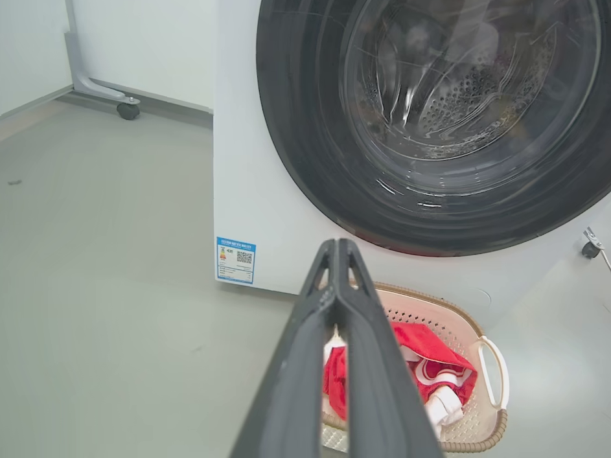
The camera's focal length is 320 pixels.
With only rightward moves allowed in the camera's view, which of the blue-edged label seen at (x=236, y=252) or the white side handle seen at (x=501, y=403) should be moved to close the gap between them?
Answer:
The blue-edged label
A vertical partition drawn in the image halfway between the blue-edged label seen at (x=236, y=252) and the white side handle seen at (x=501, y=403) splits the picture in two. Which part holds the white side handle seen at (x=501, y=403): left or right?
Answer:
Right
